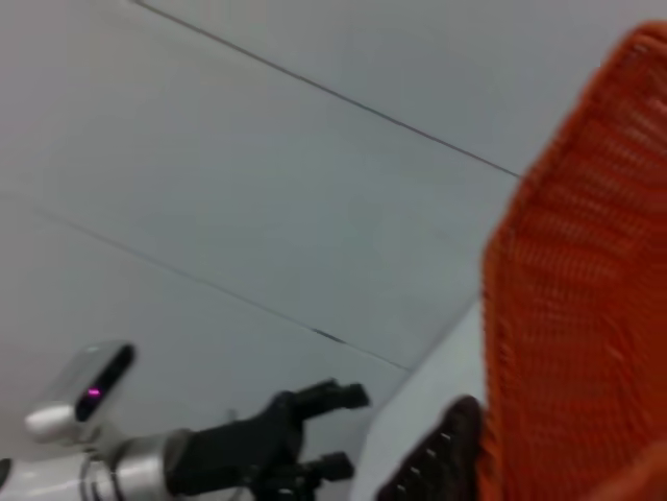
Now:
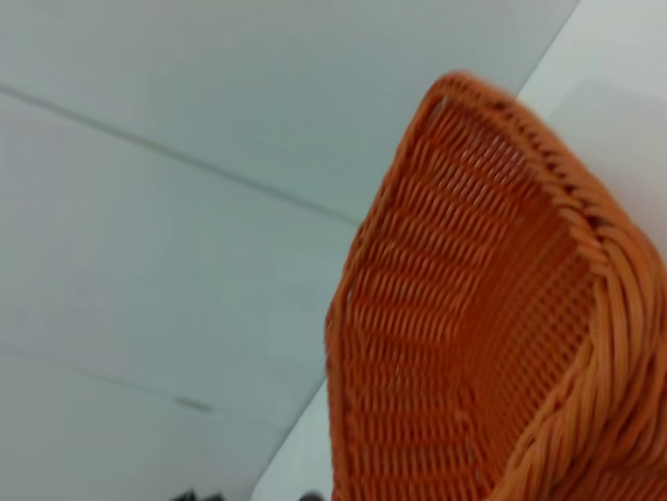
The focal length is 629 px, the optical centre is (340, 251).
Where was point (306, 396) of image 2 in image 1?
[435, 337]
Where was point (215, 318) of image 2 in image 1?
[357, 253]
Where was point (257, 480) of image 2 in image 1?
[379, 413]
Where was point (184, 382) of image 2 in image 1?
[323, 311]
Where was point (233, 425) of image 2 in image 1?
[363, 357]
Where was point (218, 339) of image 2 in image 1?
[358, 274]
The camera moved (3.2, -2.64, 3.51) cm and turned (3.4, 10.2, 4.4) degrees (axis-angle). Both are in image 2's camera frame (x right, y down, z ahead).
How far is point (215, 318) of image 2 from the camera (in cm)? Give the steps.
Same point in image 1: (357, 253)
Lens distortion: small
Corrected for the turn = (357, 253) rotated by (-3.4, -10.2, -4.4) degrees = (246, 294)
Parallax in x = 246 - 215 = 31 px
Pixels from centre = 246 - 340 = -94 px
Depth = (focal length * move right - pixels from centre * move ahead) / parallax = (629 * 3.2 - (-94) * 3.51) / 31 = (2012.8 - (-329.94)) / 31 = 2342.74 / 31 = 75.6 cm
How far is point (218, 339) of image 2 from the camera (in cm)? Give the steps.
Same point in image 1: (358, 274)
Lens distortion: small
Corrected for the turn = (358, 274) rotated by (-3.4, -10.2, -4.4) degrees = (248, 315)
Parallax in x = 248 - 218 = 30 px
Pixels from centre = 248 - 340 = -92 px
Depth = (focal length * move right - pixels from centre * move ahead) / parallax = (629 * 3.2 - (-92) * 3.51) / 30 = (2012.8 - (-322.92)) / 30 = 2335.72 / 30 = 77.9 cm
